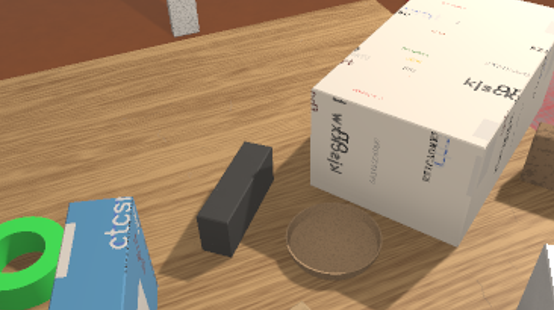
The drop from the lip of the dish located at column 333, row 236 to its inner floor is 7 mm.
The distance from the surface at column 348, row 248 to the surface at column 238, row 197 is 75 mm.
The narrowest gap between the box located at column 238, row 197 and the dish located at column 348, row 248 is 27 mm.
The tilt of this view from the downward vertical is 50°.
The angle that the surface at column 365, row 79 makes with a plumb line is 90°.
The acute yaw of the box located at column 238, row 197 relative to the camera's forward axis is 22°.
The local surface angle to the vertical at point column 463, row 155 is 0°.
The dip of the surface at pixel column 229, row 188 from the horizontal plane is 0°.
